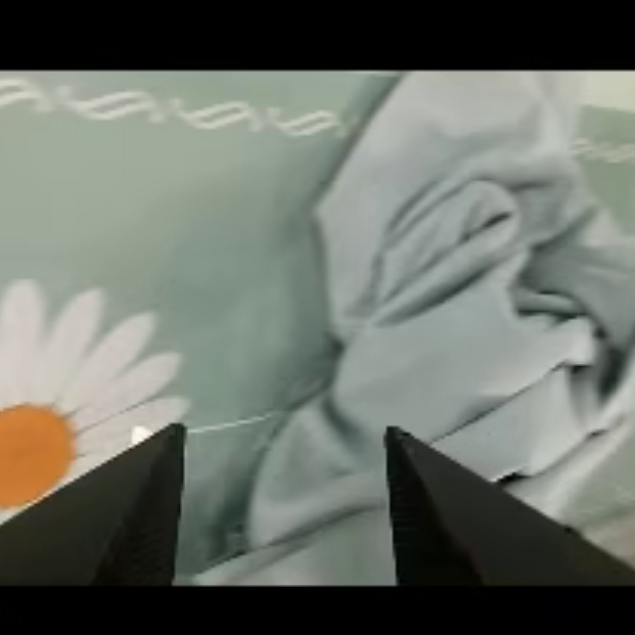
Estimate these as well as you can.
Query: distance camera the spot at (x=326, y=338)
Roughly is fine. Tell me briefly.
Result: Roughly 300 millimetres from the viewpoint.
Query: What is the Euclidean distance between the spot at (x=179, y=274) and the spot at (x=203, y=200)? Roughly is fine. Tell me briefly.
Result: 27 millimetres
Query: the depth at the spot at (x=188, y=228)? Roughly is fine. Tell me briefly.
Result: Around 250 millimetres.
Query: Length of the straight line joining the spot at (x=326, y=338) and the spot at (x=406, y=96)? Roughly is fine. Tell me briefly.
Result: Roughly 99 millimetres.
